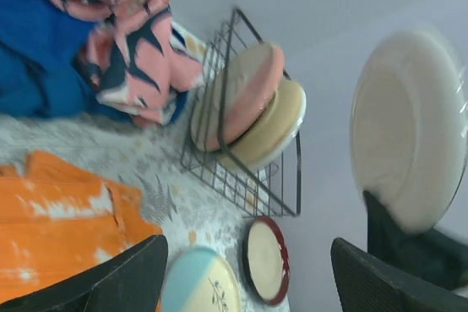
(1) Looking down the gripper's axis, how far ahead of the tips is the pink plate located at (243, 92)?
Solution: 35.8 cm more.
